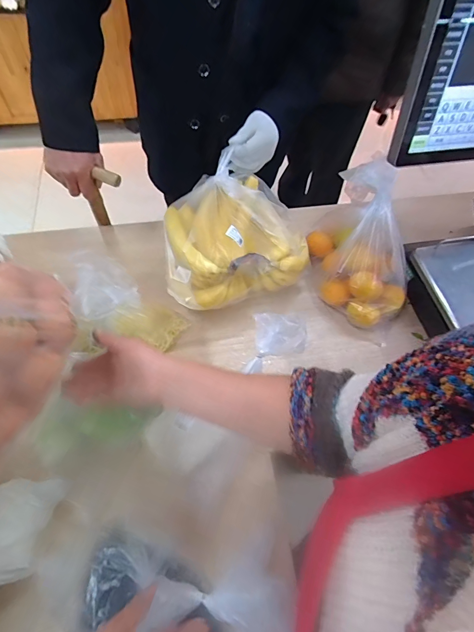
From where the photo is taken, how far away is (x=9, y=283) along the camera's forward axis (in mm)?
353

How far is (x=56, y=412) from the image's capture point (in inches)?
20.96

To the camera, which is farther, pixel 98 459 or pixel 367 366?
pixel 367 366

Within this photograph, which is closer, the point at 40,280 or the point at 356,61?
the point at 40,280

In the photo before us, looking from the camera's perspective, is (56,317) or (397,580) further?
(56,317)

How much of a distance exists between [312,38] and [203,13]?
37.0cm

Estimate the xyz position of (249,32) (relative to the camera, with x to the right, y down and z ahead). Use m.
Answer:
(0.024, -0.536, 0.656)

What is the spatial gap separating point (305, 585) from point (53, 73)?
0.85 m

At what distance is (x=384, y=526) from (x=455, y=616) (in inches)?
2.77

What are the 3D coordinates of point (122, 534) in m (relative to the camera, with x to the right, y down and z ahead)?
(-0.165, 0.316, 0.502)

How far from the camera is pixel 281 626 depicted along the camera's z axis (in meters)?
0.41

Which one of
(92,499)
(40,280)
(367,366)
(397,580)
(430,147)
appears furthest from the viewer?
(367,366)

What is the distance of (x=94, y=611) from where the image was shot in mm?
423

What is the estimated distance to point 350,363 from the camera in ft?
2.40

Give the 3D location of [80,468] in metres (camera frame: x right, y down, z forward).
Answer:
(-0.247, 0.241, 0.547)

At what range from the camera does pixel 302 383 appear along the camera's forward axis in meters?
0.41

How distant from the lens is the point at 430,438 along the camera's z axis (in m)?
0.23

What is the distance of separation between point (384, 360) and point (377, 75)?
102.1 cm

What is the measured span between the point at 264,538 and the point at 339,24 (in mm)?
1081

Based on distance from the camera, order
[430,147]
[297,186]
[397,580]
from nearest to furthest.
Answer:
[397,580]
[430,147]
[297,186]

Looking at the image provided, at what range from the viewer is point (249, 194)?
69.8cm

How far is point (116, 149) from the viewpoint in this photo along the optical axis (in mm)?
2036

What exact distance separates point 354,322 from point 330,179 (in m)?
0.96
